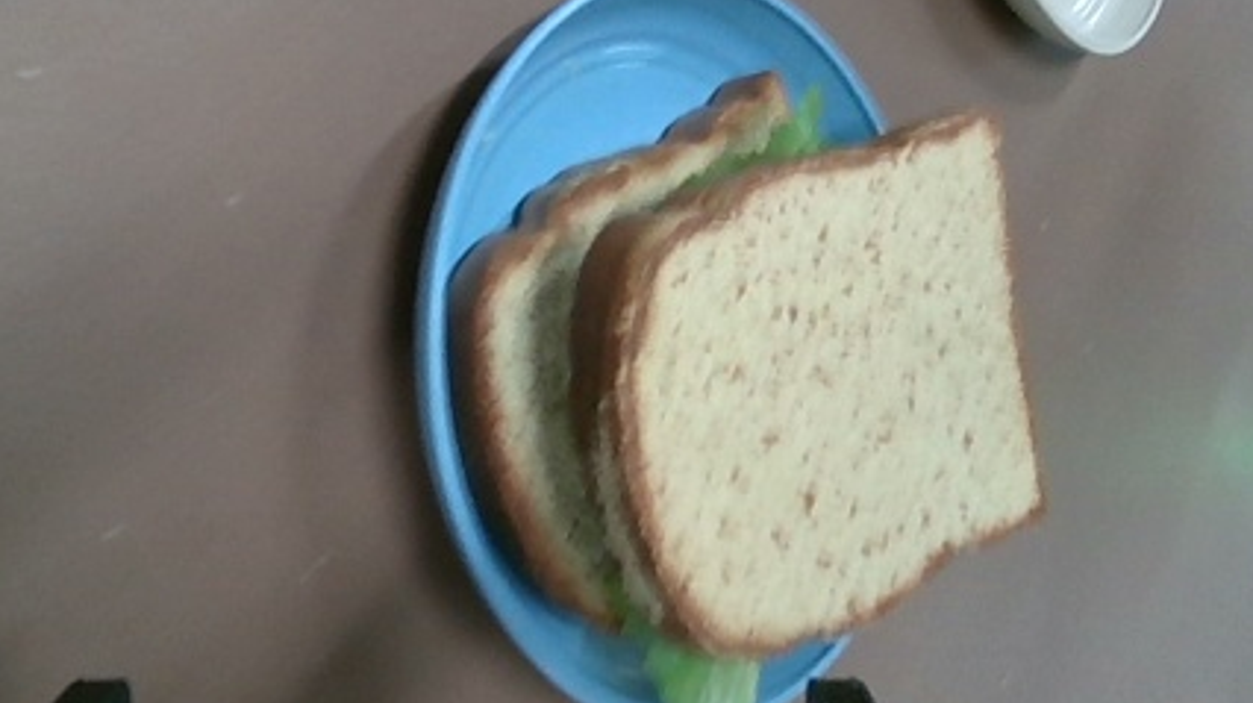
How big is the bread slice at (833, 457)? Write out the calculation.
True span ~ 11.2 cm
Edge pixels: (758, 172), (875, 613)
Apparent span = sqrt((875 - 758)**2 + (613 - 172)**2) = 456 px
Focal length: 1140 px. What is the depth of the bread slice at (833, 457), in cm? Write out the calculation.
Depth = focal length * true span / apparent span = 1140 * 11.2 / 456 = 28.0 cm
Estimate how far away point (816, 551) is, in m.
0.266
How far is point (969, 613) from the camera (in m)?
0.428
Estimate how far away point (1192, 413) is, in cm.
59.1
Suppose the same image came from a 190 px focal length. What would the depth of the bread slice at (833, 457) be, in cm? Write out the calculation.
Depth = focal length * true span / apparent span = 190 * 11.2 / 456 = 4.7 cm
